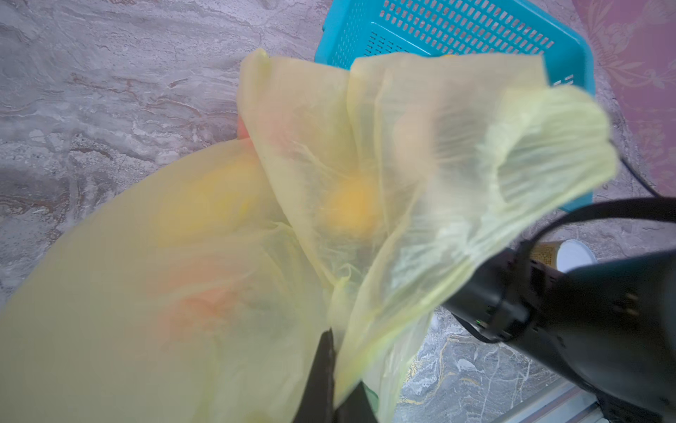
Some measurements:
Camera distance of the white-lidded can located at (574, 253)?
A. 120.1cm
B. 31.8cm
C. 61.8cm
B.
Estimate the camera's range to the spot at pixel (167, 63).
A. 29.9cm
B. 45.8cm
C. 70.1cm
A.
Tell me the distance between the camera and the spot at pixel (57, 255).
A. 66.5cm
B. 23.2cm
C. 39.3cm
D. 13.7cm
B.
How far does the camera sit from the spot at pixel (85, 38)?
A. 13.3cm
B. 28.2cm
B.
Given the spot at pixel (486, 16) and the spot at pixel (115, 121), return the one closer to the camera.
A. the spot at pixel (486, 16)
B. the spot at pixel (115, 121)
B.
In this picture, how far from the camera is the spot at pixel (67, 229)?
A. 24.1cm
B. 92.5cm
C. 47.3cm
A.
camera to the spot at pixel (183, 18) distance pls
A. 120.8cm
B. 61.8cm
C. 31.6cm
D. 16.2cm
C.
